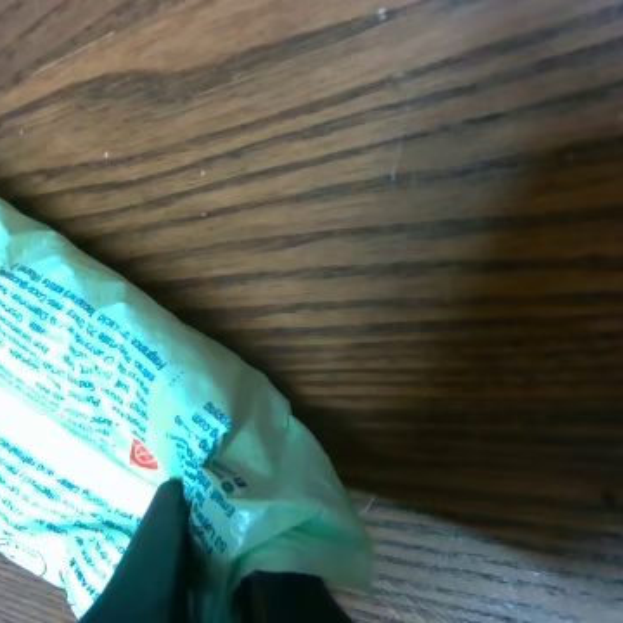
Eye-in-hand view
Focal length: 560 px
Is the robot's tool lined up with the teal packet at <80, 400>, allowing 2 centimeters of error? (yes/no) no
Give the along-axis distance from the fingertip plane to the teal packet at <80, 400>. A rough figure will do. It's 2 centimeters.
